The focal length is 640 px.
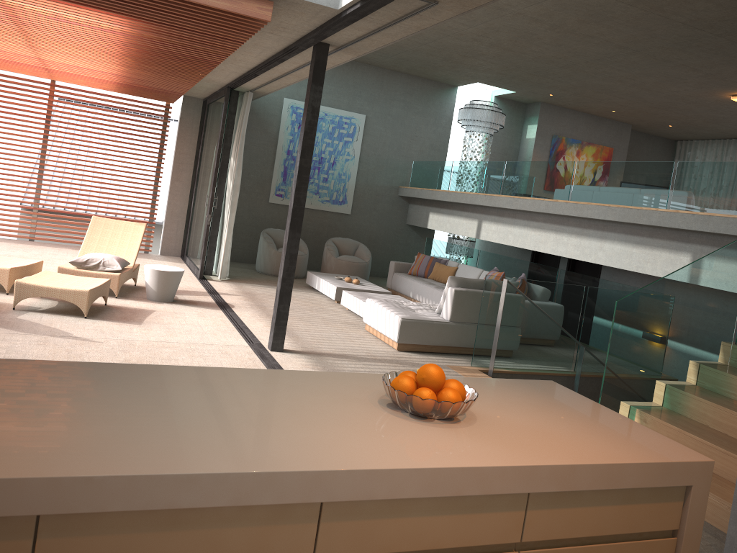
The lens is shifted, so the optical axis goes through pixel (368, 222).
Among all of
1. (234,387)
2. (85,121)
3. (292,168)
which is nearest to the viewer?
(234,387)

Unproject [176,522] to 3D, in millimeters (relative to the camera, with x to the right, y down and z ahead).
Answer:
(-422, 658, 1399)

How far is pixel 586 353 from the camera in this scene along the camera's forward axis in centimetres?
727

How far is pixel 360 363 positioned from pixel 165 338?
1858 millimetres

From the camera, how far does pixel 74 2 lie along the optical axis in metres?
5.13

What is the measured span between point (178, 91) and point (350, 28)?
17.1ft

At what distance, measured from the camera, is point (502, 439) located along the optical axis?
191cm

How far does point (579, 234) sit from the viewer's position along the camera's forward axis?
8699mm

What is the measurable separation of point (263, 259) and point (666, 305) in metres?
7.62

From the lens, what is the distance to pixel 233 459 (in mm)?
1483

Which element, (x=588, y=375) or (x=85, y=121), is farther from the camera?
(x=85, y=121)

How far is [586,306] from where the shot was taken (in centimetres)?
720

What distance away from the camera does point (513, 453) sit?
1802 millimetres

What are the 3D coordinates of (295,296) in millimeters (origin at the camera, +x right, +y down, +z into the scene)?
(-1078, 1080, 9385)

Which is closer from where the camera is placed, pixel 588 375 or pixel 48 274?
pixel 48 274

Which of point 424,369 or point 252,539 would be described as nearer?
point 252,539

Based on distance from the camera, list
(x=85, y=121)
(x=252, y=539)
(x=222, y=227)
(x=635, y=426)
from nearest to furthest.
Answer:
1. (x=252, y=539)
2. (x=635, y=426)
3. (x=222, y=227)
4. (x=85, y=121)

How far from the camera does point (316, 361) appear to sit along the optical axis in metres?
5.94

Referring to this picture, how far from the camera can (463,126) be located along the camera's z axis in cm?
1387

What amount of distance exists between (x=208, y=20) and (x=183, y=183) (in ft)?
23.5

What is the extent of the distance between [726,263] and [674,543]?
11.7 ft

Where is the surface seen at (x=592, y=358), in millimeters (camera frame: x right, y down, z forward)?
(2577, 1553, 7311)

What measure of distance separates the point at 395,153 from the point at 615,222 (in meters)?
6.00
